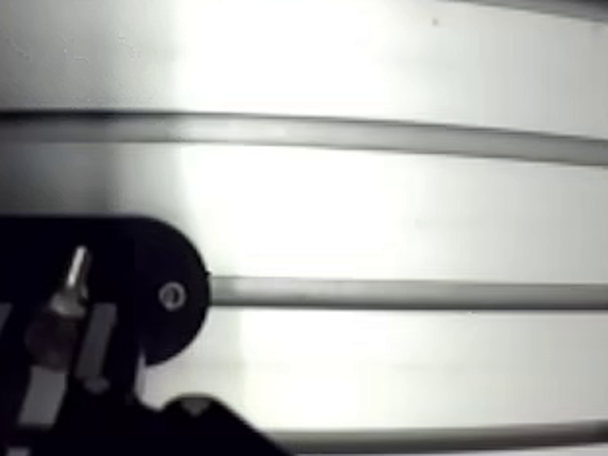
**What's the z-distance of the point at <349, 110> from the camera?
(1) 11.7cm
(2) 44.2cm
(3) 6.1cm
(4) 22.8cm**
4

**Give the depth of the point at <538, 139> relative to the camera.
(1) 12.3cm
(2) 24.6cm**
2

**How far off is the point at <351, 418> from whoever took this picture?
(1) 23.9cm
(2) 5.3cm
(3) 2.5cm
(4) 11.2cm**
1

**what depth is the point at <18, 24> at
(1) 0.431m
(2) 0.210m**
2

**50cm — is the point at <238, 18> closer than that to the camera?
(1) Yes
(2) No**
1

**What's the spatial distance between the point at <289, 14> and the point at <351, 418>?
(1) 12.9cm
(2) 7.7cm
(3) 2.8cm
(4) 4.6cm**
1

